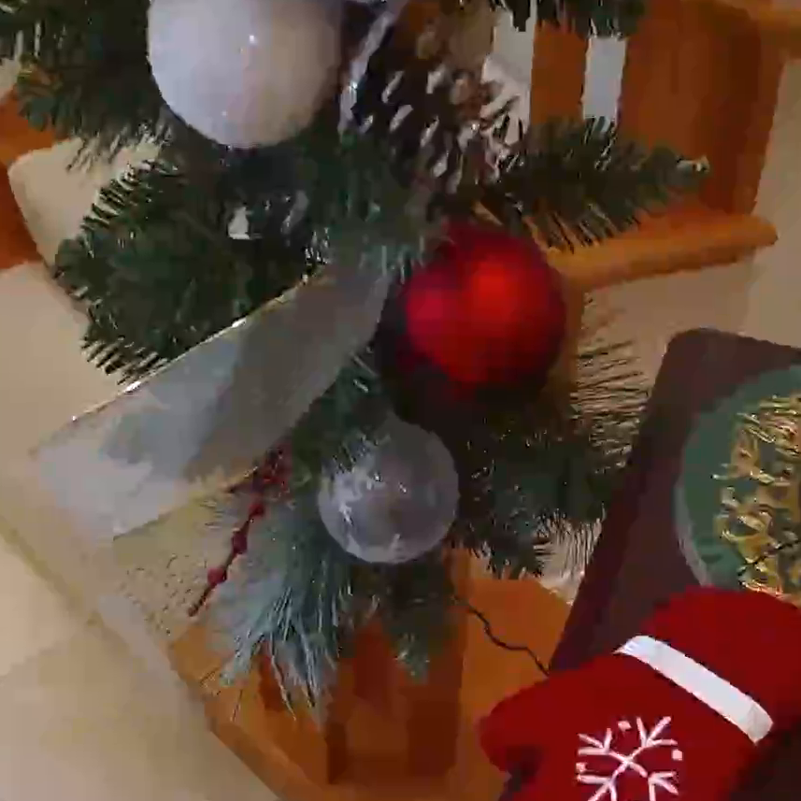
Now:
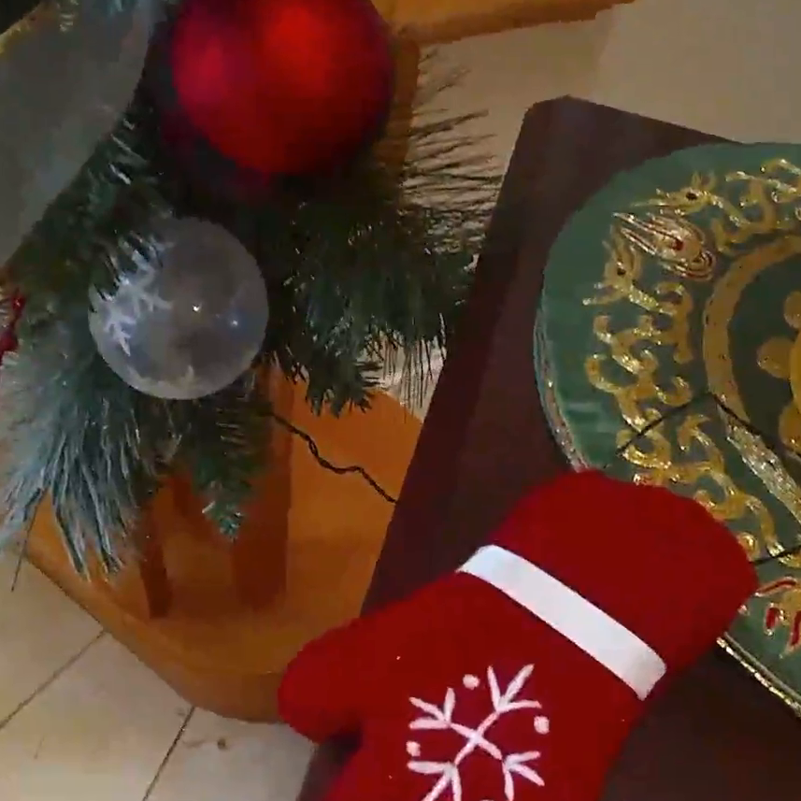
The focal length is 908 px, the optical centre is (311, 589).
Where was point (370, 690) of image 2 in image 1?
[548, 729]
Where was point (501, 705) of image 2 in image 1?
[646, 741]
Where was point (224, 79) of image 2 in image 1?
[441, 320]
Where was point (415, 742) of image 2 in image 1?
[582, 763]
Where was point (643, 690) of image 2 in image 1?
[756, 736]
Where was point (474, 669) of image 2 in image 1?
[626, 717]
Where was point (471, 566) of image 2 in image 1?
[625, 649]
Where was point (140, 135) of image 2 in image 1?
[376, 358]
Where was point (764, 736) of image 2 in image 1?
out of view
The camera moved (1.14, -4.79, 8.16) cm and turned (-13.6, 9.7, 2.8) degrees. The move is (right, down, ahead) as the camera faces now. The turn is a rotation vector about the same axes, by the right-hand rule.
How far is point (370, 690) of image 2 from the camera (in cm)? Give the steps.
Match in image 1: (548, 729)
Lens distortion: small
With the camera's turn undone = (548, 729) rotated by (13.6, -9.7, -2.8) degrees = (389, 503)
Parallax in y = 503 - 690 = -187 px
Pixels from centre = 503 - 589 = -86 px
Depth = (focal length * move down - pixels from centre * move ahead) / parallax = (908 * (-4.79) - (-86) * 8.16) / (-187) = (-4349.32 - (-701.76)) / (-187) = -3647.56 / (-187) = 19.5 cm
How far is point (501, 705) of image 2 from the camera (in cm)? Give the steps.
Match in image 1: (646, 741)
Lens distortion: small
With the camera's turn undone = (646, 741) rotated by (13.6, -9.7, -2.8) degrees = (479, 510)
Parallax in y = 510 - 705 = -195 px
Pixels from centre = 510 - 589 = -79 px
Depth = (focal length * move down - pixels from centre * move ahead) / parallax = (908 * (-4.79) - (-79) * 8.16) / (-195) = (-4349.32 - (-644.64)) / (-195) = -3704.68 / (-195) = 19.0 cm
